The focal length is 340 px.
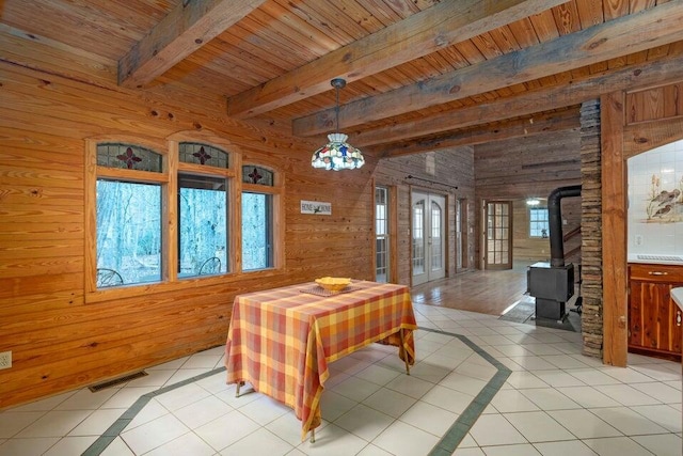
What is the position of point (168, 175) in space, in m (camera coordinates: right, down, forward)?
(-1.63, -0.49, 3.21)

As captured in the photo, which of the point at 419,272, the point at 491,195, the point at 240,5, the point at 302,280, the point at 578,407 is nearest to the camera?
the point at 240,5

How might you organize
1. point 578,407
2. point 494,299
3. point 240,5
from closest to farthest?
point 240,5
point 578,407
point 494,299

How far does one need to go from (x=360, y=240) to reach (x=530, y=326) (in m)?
2.61

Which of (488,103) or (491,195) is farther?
(491,195)

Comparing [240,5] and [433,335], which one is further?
[433,335]

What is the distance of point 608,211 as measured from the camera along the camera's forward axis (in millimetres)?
3055

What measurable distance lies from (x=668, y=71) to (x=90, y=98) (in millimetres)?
4672

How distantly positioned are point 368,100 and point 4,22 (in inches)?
115

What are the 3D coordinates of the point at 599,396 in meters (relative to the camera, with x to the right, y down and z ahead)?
(1.91, 1.25, 2.52)

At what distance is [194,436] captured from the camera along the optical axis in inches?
81.8

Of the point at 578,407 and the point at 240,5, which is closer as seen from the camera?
the point at 240,5

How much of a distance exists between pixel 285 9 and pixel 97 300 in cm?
263

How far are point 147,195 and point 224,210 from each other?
79cm

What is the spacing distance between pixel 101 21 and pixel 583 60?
333cm

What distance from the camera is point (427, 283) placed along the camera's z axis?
7418 mm

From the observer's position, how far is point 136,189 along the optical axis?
316cm

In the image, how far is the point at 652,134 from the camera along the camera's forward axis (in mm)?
2887

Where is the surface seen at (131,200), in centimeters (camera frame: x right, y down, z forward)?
(-194, -26, 314)

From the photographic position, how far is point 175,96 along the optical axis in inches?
129

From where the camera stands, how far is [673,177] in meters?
3.48

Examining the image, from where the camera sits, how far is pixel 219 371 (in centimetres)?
302

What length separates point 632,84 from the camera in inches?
115
